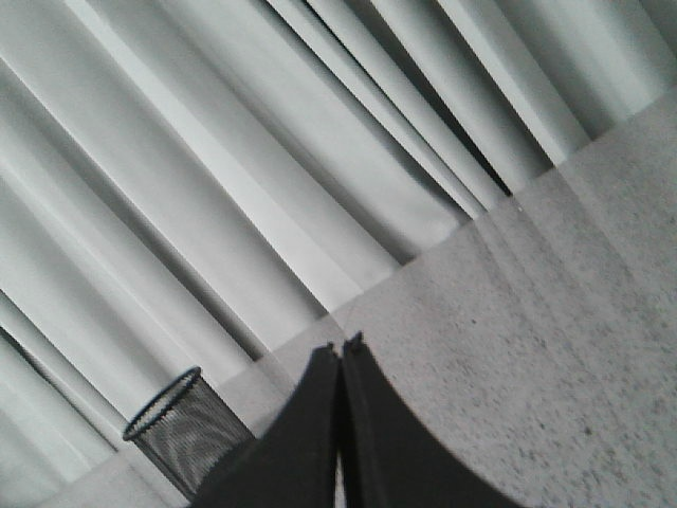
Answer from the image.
Please report the distance between the lens and the bin @ 181,432.
=> Approximately 46.3 cm.
Please report the distance between the lens and the spot at pixel 619,268.
=> Approximately 34.4 cm.
Please report the distance between the lens and the spot at pixel 602,98.
=> Approximately 60.4 cm.
Please report the distance between the lens and the spot at pixel 216,404.
=> Approximately 49.3 cm.
Please report the distance between the lens and the spot at pixel 290,200.
=> Approximately 69.3 cm.
Please report the distance between the lens and the spot at pixel 153,350.
=> Approximately 86.5 cm.
